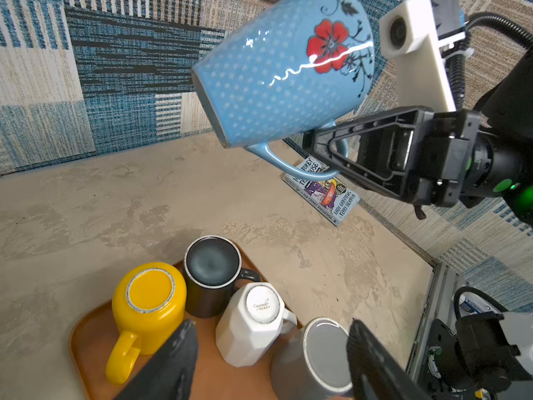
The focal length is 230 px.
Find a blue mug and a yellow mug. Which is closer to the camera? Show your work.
Blue mug: pixel (286, 75), depth ≈ 13.5 cm
Yellow mug: pixel (150, 291), depth ≈ 27.4 cm
Depths: 13.5 < 27.4
Answer: blue mug
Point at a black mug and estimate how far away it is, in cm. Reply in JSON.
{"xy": [212, 257], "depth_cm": 33.3}
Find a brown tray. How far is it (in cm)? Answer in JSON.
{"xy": [238, 386], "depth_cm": 32.4}
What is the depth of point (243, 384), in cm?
32.8
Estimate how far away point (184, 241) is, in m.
0.445
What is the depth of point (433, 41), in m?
0.170
